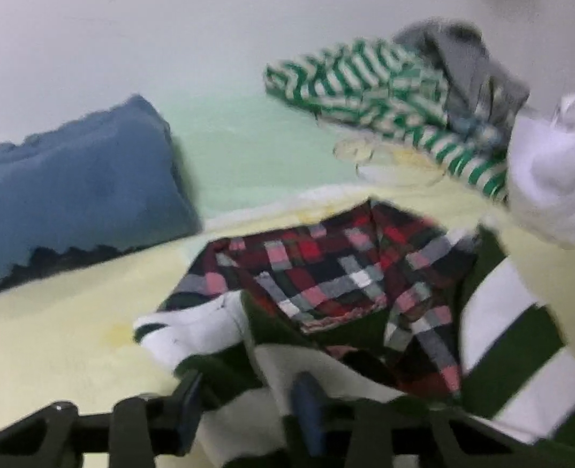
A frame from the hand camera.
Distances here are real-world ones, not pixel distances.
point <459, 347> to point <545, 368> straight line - 5.1 centimeters.
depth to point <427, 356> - 19.2 centimeters.
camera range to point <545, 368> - 16.6 centimeters.
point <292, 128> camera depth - 41.5 centimeters.
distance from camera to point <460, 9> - 49.9 centimeters.
